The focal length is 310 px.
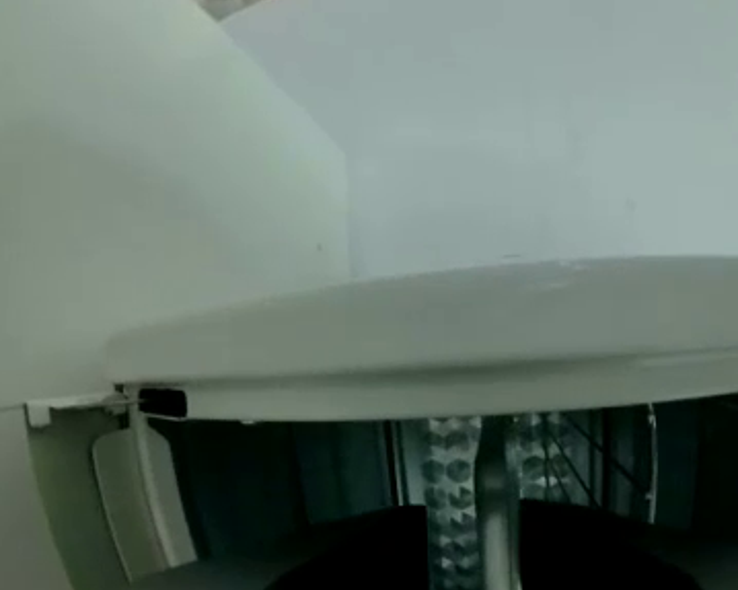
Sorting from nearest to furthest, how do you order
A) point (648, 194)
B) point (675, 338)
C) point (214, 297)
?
point (675, 338) → point (214, 297) → point (648, 194)

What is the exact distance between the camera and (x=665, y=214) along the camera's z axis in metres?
0.222

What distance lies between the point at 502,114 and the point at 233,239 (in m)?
0.290

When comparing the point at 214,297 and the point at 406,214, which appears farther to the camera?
the point at 406,214

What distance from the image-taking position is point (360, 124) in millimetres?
350

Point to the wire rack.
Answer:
[603, 443]

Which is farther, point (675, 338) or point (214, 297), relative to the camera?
point (214, 297)

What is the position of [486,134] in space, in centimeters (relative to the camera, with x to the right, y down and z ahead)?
(11.3, -17.4, 29.9)

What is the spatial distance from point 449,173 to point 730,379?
1.019 feet

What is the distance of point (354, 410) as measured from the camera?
6.1cm

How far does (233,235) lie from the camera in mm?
188

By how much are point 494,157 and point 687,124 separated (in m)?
0.240

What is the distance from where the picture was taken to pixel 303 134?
0.892ft

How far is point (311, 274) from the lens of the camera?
0.863ft

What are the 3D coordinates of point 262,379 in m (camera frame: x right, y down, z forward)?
(-0.024, 0.018, 0.068)

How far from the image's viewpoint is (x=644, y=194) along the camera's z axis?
23.3 centimetres

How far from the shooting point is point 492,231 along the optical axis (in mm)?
285

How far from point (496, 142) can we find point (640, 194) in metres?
0.160
